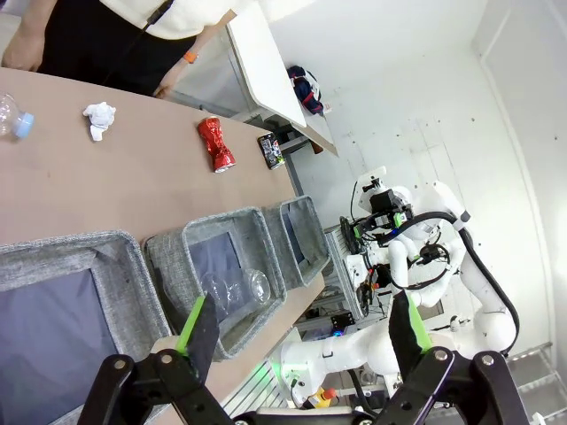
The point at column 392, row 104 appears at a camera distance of 322.3 cm.
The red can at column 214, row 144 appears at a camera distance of 70.9 cm.
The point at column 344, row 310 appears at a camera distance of 209.6 cm.
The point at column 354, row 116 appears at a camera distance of 339.1 cm.
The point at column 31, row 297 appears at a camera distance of 27.8 cm.
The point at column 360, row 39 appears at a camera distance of 234.5 cm.
